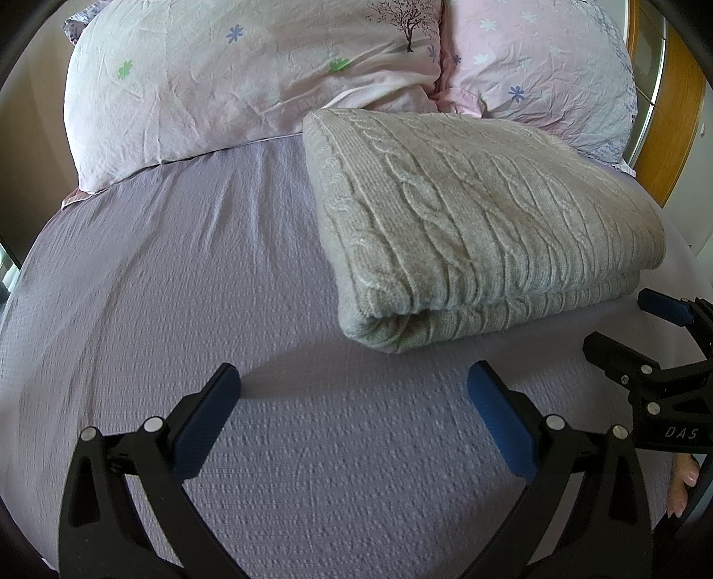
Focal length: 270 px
Compare the depth of the spot at pixel x=545, y=406 and the spot at pixel x=255, y=183. Which is farther?
the spot at pixel x=255, y=183
Please tell me the depth of the spot at pixel x=515, y=383 as seen from the camera. (Unit: centimetres) A rough figure will do.
~11 centimeters
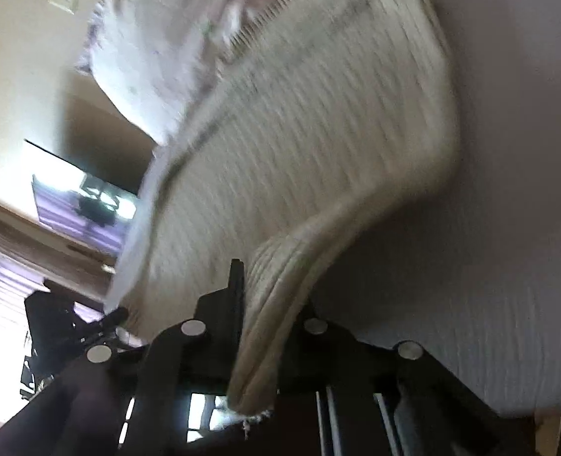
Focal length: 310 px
Compare the depth of the spot at pixel x=417, y=83 and the spot at pixel x=142, y=113. Which is farther?
the spot at pixel x=142, y=113
Please tell me the depth of the spot at pixel x=261, y=24 as seen from the camera. (Unit: centimetres) A rough figure will do.
~35 centimeters
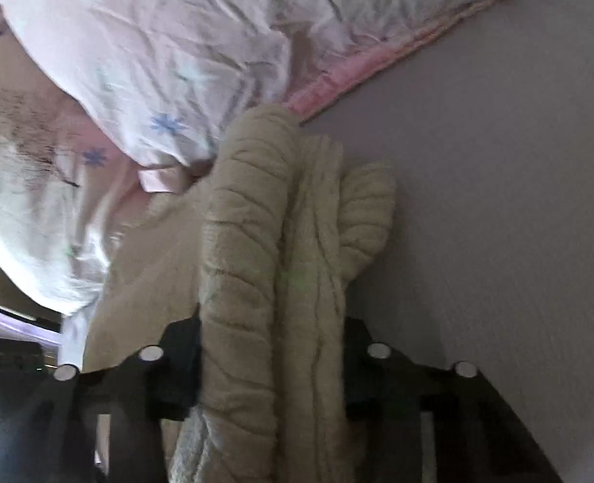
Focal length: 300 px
Compare the depth of the spot at pixel x=237, y=201 and the spot at pixel x=178, y=32. Which is farther?
the spot at pixel x=178, y=32
Please tell me the depth of the spot at pixel x=439, y=124 as seen from the camera. (Unit: centimetres) A rough figure will do.
~12 centimeters
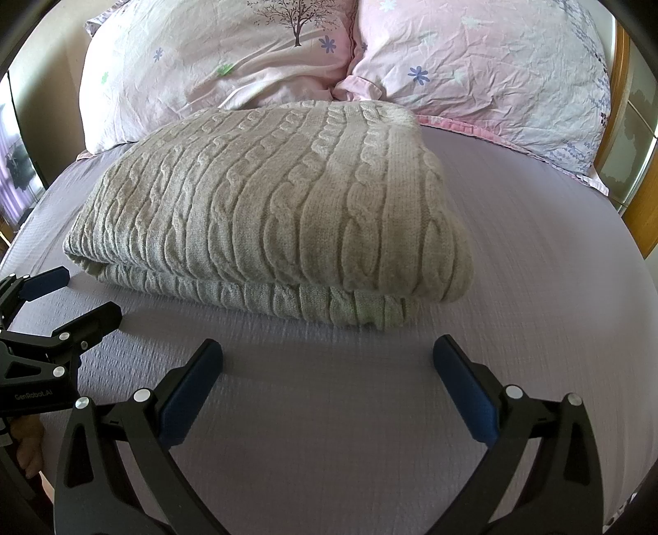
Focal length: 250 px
Compare the depth of the spot at pixel x=240, y=72 and the spot at pixel x=164, y=304. Which is farther?
the spot at pixel x=240, y=72
Please tell me the depth of the spot at pixel x=320, y=422 as seen from the camera. (Unit: centimetres) A rough figure will do.
~9 centimeters
